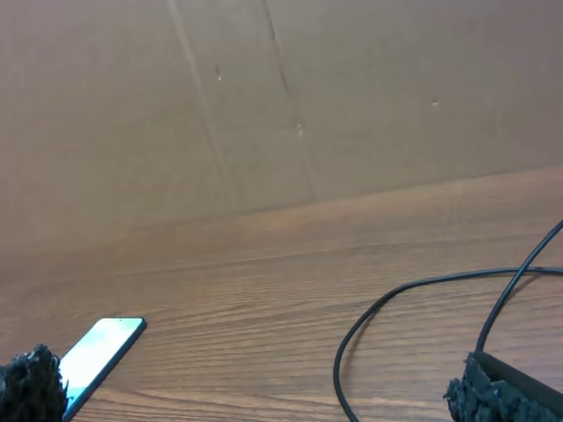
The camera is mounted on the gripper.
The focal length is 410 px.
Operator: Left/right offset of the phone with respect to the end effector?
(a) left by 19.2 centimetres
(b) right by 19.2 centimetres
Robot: a
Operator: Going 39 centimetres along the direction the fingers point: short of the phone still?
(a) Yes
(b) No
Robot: b
